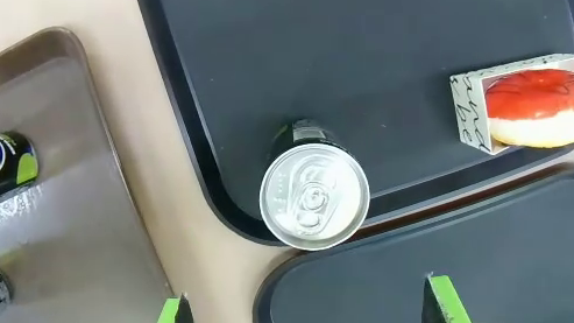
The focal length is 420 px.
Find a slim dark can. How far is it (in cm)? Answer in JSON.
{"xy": [313, 194], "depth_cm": 19.3}
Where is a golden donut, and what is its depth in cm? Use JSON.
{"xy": [543, 107], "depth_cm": 21.0}
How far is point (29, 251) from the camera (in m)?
0.333
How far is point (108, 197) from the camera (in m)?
0.319
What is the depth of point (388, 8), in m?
0.280
